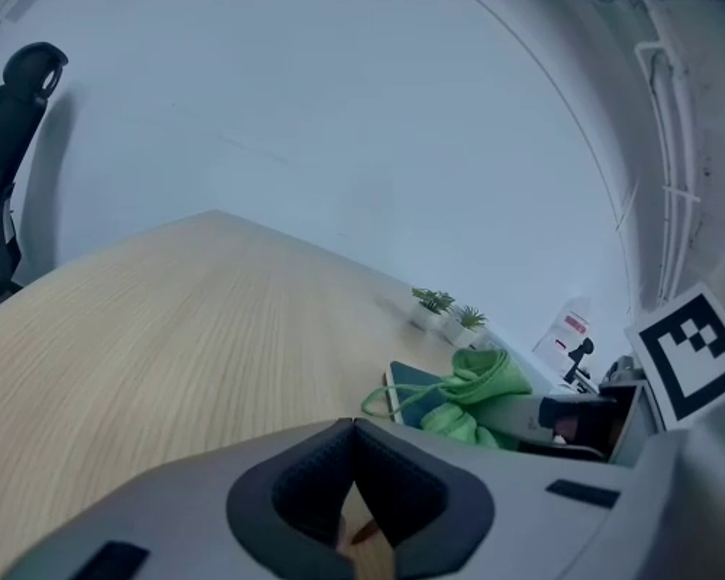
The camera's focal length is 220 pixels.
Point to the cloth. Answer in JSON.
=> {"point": [477, 392]}
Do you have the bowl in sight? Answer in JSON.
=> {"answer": false}
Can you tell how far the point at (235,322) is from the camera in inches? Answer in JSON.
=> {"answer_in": 7.7}
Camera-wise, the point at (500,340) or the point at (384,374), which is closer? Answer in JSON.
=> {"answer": "point at (384,374)"}
